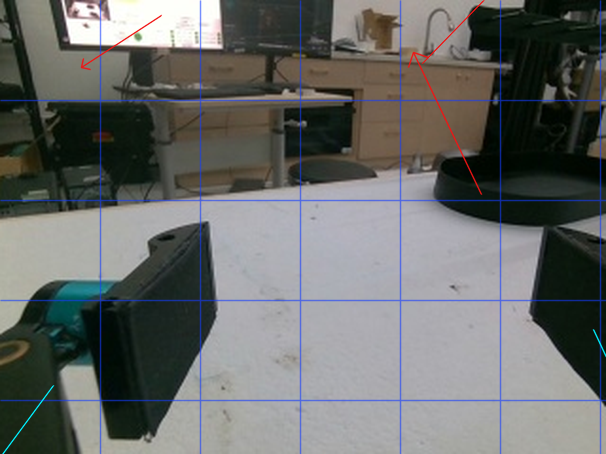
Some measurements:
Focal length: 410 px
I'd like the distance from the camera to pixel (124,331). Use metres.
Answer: 0.065 metres.
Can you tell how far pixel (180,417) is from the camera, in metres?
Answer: 0.172 metres.
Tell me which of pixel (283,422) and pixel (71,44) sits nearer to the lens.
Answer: Pixel (283,422).
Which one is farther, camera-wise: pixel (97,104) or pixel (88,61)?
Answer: Pixel (88,61).
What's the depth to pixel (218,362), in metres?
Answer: 0.204 metres.
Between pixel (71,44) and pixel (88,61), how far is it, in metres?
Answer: 1.360 metres.
